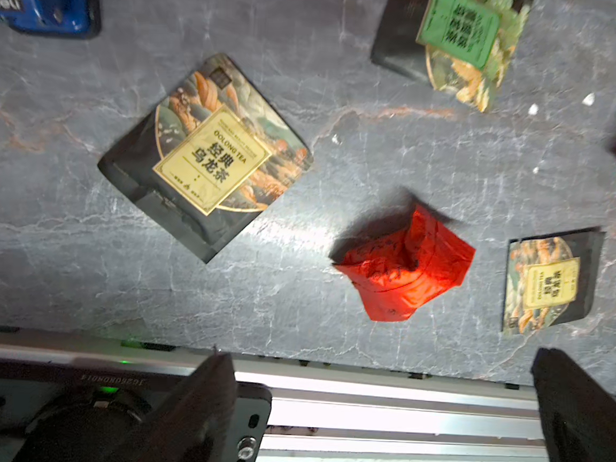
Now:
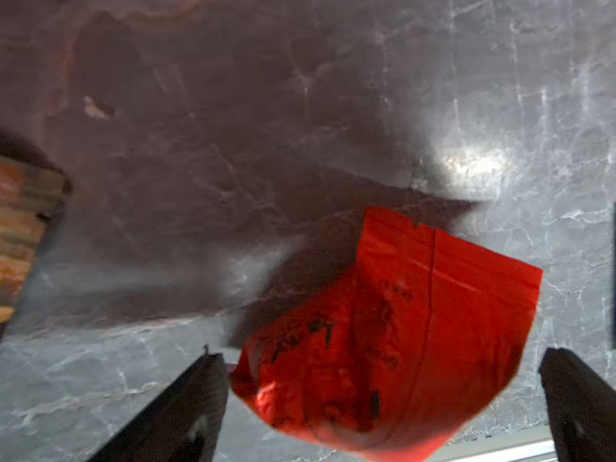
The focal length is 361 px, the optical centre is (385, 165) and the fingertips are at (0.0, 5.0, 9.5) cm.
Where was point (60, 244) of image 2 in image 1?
[296, 185]
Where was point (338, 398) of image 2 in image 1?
[400, 264]
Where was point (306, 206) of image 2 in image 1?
[387, 199]
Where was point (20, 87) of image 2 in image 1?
[317, 125]
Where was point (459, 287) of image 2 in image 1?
[445, 244]
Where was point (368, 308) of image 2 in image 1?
[416, 232]
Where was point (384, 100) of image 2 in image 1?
[429, 165]
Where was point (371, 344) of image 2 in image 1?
[414, 249]
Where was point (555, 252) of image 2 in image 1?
[480, 257]
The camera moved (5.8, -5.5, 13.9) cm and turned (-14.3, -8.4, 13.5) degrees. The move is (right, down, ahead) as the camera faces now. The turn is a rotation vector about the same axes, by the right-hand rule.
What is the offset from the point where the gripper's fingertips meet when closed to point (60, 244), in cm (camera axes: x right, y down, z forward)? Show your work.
In image 1: (296, 185)
Lens distortion: small
With the camera's turn undone = (296, 185) rotated by (14.3, 8.4, -13.5) degrees = (346, 109)
Disparity in x = 346 - 60 = 286 px
Pixels from centre = 346 - 385 = -39 px
Depth = (focal length * move right - pixels from centre * move ahead) / disparity = (361 * 5.8 - (-39) * 13.9) / 286 = (2093.8 - (-542.1)) / 286 = 2635.9 / 286 = 9.2 cm
Right of the camera = (x - centre x) * depth / focal length = (60 - 385) * 9.2 / 361 = -8.3 cm
Down from the camera = (y - centre y) * depth / focal length = (244 - 165) * 9.2 / 361 = 2.0 cm
Offset = (right, down, depth) - fingertips = (-8.3, 2.0, 9.2) - (0.0, 5.0, 9.5) = (-8.3, -3.0, -0.3) cm
Between the fingers? no
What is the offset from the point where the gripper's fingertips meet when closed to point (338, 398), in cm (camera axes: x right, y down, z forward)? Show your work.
In image 1: (400, 264)
Lens distortion: small
With the camera's turn undone = (400, 264) rotated by (14.3, 8.4, -13.5) degrees = (464, 161)
Disparity in y = 161 - 398 = -237 px
Pixels from centre = 161 - 165 = -4 px
Depth = (focal length * move down - pixels from centre * move ahead) / disparity = (361 * (-5.5) - (-4) * 13.9) / (-237) = (-1985.5 - (-55.6)) / (-237) = -1929.9 / (-237) = 8.1 cm
Right of the camera ~ -1.1 cm
Down from the camera ~ 4.9 cm
Offset = (right, down, depth) - fingertips = (-1.1, 4.9, 8.1) - (0.0, 5.0, 9.5) = (-1.1, -0.1, -1.4) cm
Between the fingers? yes
